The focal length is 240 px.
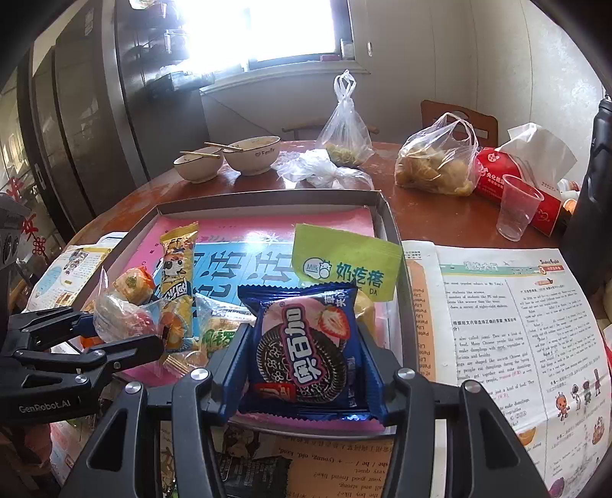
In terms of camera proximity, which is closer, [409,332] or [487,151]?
[409,332]

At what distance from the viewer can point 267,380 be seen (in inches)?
3.62

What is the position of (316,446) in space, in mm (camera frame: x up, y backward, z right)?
(-104, -107, 8)

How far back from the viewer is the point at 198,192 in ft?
1.297

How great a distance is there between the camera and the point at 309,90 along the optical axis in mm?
949

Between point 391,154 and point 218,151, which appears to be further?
point 391,154

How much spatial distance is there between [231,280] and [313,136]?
1.149 m

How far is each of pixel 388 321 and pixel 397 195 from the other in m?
0.229

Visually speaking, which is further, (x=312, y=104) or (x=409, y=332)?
(x=312, y=104)

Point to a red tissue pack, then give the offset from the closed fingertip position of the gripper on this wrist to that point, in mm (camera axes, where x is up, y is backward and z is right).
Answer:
[494, 167], offset (198, -128, 305)

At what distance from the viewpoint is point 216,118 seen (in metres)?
1.069

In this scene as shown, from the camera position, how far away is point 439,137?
279 millimetres

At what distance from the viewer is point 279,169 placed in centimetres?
43.0

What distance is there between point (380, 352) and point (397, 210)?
0.238 m

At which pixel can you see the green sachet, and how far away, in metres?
[344, 264], 0.149 metres

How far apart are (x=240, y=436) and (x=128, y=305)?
0.381 ft

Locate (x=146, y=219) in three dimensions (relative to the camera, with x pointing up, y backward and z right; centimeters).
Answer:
(6.7, -26.4, -21.5)

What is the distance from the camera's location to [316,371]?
92 millimetres

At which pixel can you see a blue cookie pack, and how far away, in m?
(306,344), 0.098 m

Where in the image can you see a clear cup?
(516,207)

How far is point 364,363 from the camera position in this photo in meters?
0.089
